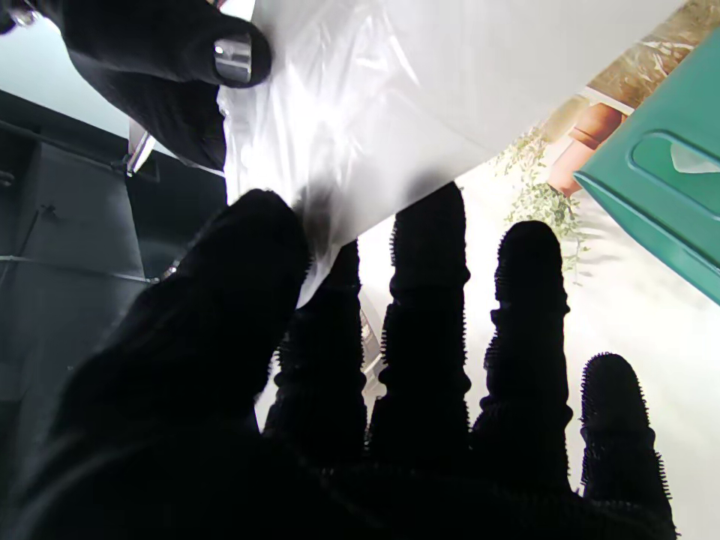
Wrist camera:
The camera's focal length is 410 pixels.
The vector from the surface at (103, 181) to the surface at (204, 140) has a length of 4.41 m.
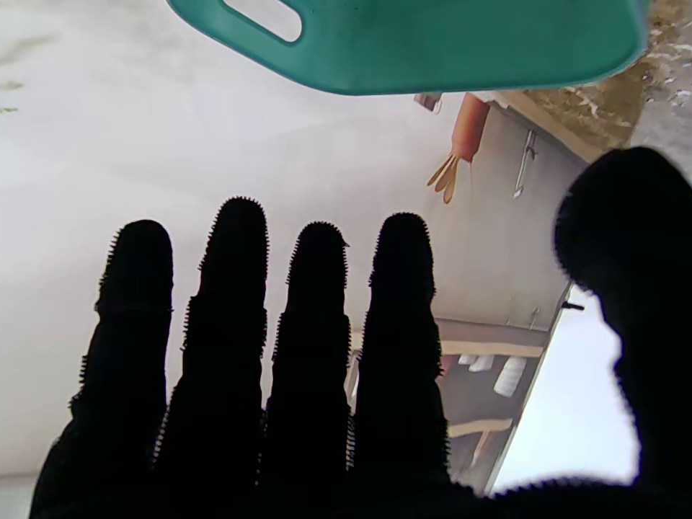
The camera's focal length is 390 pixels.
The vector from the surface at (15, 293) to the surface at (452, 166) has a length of 0.64 m.
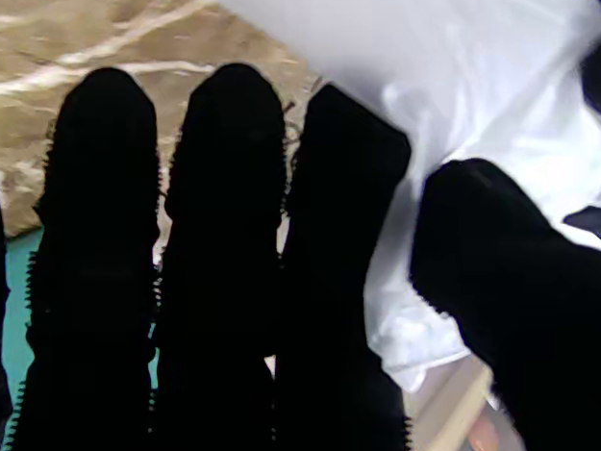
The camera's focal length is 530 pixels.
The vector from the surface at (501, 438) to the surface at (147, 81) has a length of 0.87 m.
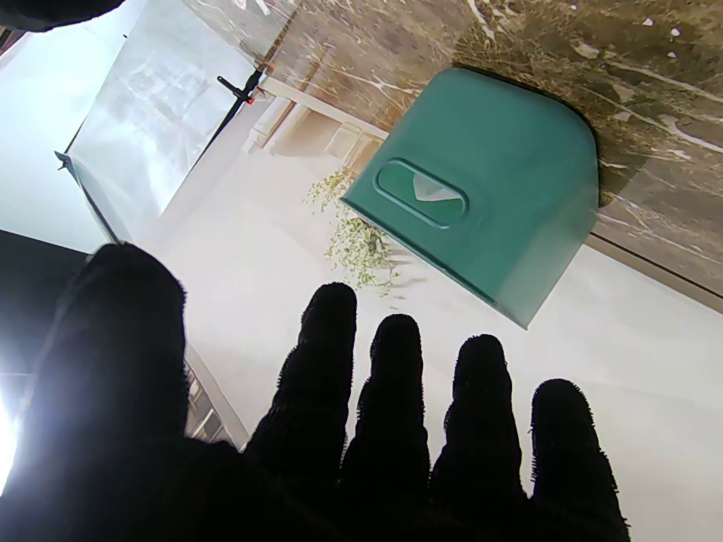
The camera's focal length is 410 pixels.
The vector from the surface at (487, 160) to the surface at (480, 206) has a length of 0.03 m.
